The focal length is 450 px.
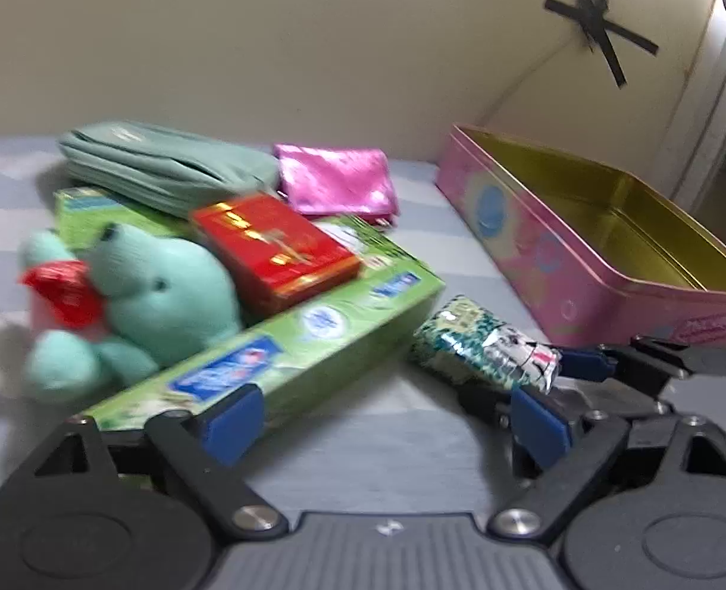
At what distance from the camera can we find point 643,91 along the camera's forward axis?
20.25 inches

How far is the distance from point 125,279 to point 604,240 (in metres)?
0.522

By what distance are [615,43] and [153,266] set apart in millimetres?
628

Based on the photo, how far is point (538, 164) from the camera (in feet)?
1.629

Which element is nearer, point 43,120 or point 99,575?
point 99,575

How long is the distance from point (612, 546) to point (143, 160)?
33.7 centimetres

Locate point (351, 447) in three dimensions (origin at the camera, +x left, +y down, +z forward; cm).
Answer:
(0.6, 7.0, 19.5)

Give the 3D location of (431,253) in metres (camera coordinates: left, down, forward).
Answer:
(-0.054, -0.033, 0.347)

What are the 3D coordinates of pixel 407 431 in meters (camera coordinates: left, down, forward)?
(-0.022, 0.067, 0.210)

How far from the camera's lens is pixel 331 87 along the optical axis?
48.5 centimetres

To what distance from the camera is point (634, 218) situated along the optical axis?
50.3 centimetres

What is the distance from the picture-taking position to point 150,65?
1.413 feet

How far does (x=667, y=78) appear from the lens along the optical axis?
1.638ft

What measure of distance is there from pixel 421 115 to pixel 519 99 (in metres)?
0.135

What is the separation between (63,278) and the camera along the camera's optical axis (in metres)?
0.149

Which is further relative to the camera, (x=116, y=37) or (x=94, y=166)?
(x=116, y=37)

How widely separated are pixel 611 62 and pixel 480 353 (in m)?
0.527

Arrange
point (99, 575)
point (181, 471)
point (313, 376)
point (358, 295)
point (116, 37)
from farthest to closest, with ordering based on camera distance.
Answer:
point (116, 37) → point (358, 295) → point (313, 376) → point (181, 471) → point (99, 575)

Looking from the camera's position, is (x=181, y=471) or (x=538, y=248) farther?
(x=538, y=248)

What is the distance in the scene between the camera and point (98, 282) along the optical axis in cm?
15.2

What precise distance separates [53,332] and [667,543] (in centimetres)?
19.3

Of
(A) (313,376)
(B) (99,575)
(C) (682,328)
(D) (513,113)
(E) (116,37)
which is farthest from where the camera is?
(D) (513,113)

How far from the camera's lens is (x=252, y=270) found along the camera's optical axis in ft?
0.638
